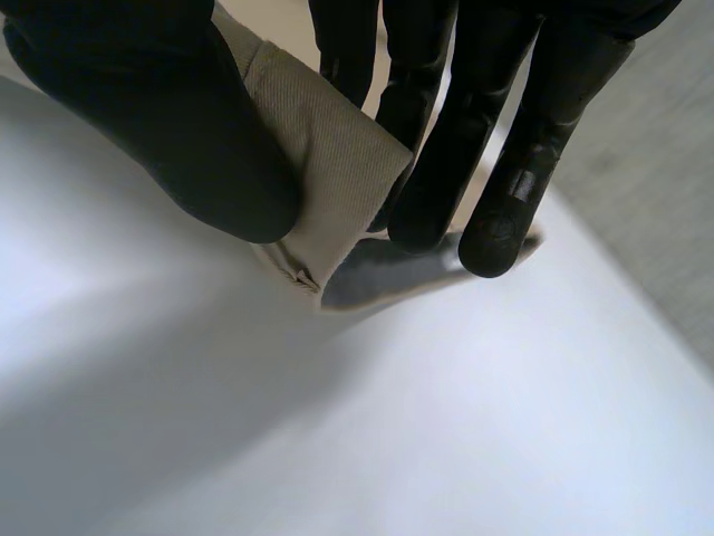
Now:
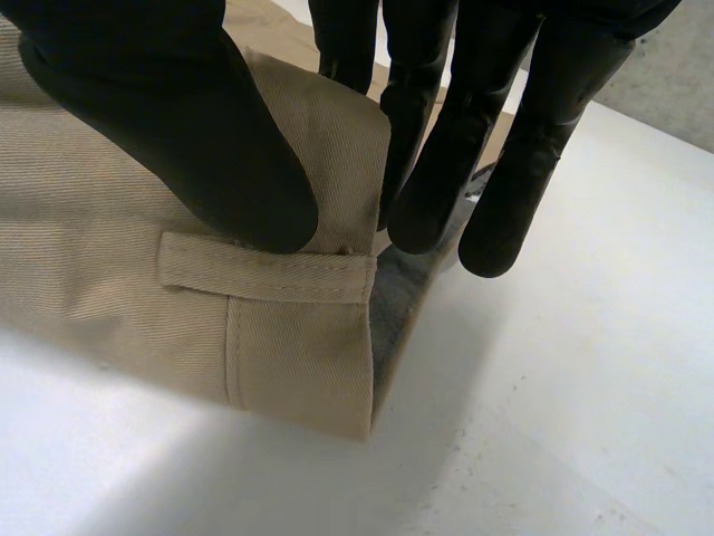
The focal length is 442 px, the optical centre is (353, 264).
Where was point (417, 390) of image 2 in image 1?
[274, 400]
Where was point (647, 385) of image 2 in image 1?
[456, 453]
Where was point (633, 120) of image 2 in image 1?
[575, 222]
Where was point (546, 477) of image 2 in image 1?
[341, 497]
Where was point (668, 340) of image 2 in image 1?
[494, 423]
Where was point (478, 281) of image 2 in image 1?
[366, 326]
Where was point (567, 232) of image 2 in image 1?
[462, 307]
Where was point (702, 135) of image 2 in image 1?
[620, 258]
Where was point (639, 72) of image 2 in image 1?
[595, 185]
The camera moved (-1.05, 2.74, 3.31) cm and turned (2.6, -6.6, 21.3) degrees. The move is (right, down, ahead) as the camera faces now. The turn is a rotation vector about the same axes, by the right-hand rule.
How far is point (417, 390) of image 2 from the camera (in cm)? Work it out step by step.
Same point in image 1: (274, 400)
Lens distortion: small
Corrected for the turn = (274, 400) rotated by (-2.6, 6.6, -21.3) degrees = (382, 431)
Disparity in y = 431 − 390 = 41 px
Pixels from centre = 431 − 264 = 167 px
Depth = (focal length × move down − pixels from centre × move ahead) / disparity = (442 × 2.74 − 167 × 3.31) / 41 = (1211.08 − 552.77) / 41 = 658.31 / 41 = 16.1 cm
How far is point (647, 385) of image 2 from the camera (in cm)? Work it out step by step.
Same point in image 1: (456, 453)
Lens distortion: small
Corrected for the turn = (456, 453) rotated by (-2.6, 6.6, -21.3) degrees = (583, 422)
Disparity in x = 583 − 647 = -64 px
Pixels from centre = 583 − 353 = 230 px
Depth = (focal length × move right − pixels from centre × move ahead) / disparity = (442 × (-1.05) − 230 × 3.31) / (-64) = (-464.1 − 761.3) / (-64) = -1225.4 / (-64) = 19.1 cm
